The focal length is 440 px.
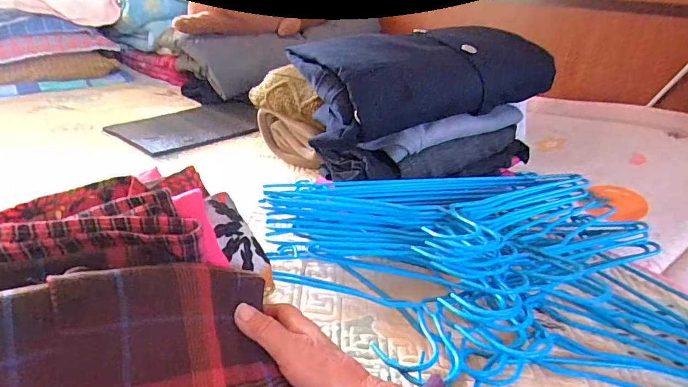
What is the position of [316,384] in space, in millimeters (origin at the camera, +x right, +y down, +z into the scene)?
(-19, 135, 310)

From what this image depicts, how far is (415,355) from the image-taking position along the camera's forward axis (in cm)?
42.2

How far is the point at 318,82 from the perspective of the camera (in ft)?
1.932

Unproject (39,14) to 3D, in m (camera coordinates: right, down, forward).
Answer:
(-0.864, -0.509, 1.248)

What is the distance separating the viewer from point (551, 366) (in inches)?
16.07

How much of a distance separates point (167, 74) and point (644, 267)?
4.406 feet

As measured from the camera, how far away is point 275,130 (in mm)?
858

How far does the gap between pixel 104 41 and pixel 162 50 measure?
0.688ft

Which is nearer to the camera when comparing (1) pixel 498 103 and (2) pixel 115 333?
(2) pixel 115 333

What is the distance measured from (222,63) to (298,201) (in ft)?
2.421

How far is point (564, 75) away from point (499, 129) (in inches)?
19.89

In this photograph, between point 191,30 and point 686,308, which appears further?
point 191,30

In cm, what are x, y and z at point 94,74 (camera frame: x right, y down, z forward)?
(-80.8, -38.5, 142.5)

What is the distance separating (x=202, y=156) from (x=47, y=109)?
578mm

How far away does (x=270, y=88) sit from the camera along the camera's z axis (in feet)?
2.600

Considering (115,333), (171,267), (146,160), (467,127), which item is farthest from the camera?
(146,160)

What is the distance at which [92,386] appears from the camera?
0.797 ft

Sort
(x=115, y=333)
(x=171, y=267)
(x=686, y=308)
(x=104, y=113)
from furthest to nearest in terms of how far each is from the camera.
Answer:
(x=104, y=113)
(x=686, y=308)
(x=171, y=267)
(x=115, y=333)

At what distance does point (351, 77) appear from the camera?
537 millimetres

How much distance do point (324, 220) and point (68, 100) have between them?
3.408 feet

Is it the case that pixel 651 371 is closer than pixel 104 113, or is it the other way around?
pixel 651 371

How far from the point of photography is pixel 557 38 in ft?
3.449

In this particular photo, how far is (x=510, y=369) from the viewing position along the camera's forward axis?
1.298 ft
